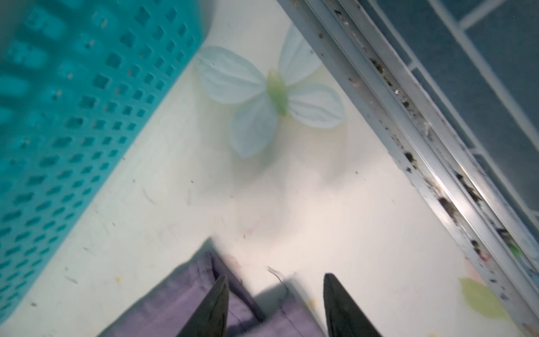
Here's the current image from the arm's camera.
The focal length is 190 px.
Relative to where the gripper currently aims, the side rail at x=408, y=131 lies 0.120m right and 0.044m up.
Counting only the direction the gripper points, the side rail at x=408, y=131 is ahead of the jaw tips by 0.102m.
